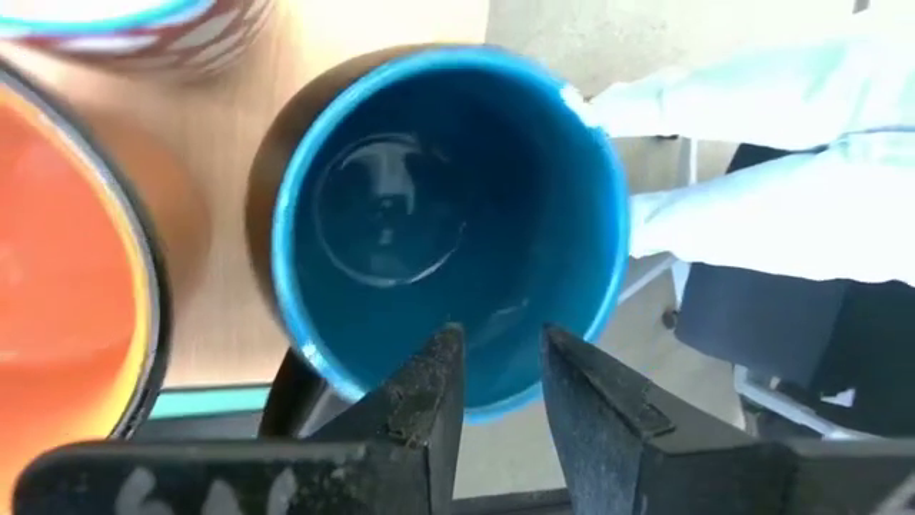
<question>Horizontal and vertical move so the jaws point at the red-and-white patterned mug at (176, 40) (centimetres)? Number only. Use signs: + is right and up.</question>
<answer>[-6.9, 6.6]</answer>
<question>State the lateral offset of the dark blue mug at (376, 180) with respect to the gripper tips. [centimetres] Number only. Use signs: + is right.</question>
<answer>-4.5</answer>
<question>Depth estimate for the red-and-white patterned mug at (176, 40), please. [centimetres] Number only.</question>
<answer>9.5</answer>
